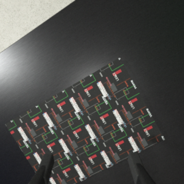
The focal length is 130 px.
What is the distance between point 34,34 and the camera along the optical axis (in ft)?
0.742

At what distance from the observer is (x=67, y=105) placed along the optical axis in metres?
0.223

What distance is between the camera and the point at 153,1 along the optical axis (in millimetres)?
210

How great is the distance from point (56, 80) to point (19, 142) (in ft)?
0.441

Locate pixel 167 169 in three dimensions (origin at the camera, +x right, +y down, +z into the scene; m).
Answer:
(0.142, 0.146, 0.235)

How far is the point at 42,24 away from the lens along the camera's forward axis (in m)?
0.224

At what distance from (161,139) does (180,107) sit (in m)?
0.066

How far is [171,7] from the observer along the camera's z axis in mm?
209

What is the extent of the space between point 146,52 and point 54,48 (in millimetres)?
162

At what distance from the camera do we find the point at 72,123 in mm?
226

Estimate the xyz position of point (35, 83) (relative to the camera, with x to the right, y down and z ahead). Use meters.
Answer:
(-0.105, -0.016, 0.234)

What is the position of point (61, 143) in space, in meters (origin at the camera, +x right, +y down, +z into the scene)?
(-0.056, 0.093, 0.230)

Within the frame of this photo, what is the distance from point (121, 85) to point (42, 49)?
0.154m

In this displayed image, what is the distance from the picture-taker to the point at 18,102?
0.786ft

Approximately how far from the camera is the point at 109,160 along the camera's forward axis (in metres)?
0.228

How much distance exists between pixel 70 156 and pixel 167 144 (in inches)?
7.12

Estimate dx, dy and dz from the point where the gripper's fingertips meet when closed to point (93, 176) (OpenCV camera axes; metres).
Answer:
(0.004, 0.105, 0.130)

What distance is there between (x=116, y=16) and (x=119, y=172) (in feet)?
0.935

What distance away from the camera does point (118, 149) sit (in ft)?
0.739

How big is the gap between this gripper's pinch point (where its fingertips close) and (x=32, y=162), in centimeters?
18.0
